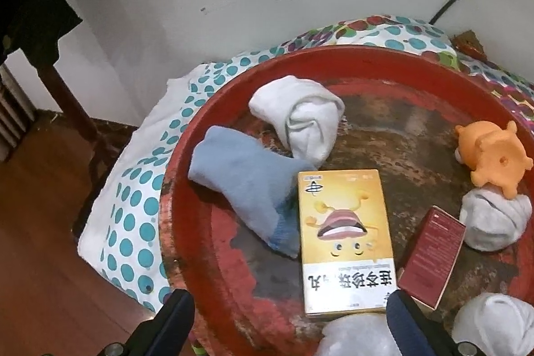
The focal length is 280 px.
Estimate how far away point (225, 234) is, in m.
0.193
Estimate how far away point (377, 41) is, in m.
0.279
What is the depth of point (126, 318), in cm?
78.2
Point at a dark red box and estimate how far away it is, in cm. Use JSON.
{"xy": [427, 264], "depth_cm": 14.5}
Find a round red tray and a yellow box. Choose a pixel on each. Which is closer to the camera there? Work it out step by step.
Round red tray: at (405, 102), depth ~ 25.2 cm
Yellow box: at (348, 258), depth ~ 14.7 cm
Depths: 14.7 < 25.2
Closer: yellow box
